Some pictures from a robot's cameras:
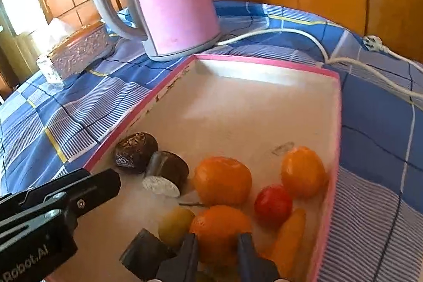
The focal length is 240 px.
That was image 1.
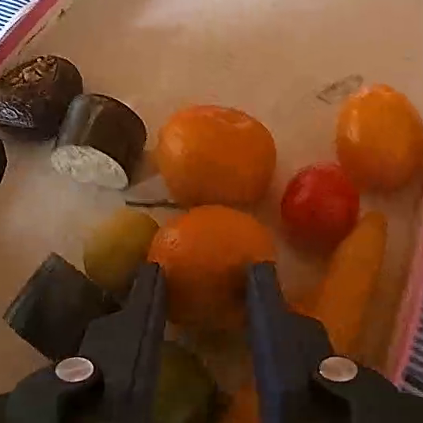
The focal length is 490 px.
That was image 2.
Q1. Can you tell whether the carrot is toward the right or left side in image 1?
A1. Right

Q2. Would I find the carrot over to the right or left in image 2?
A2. Right

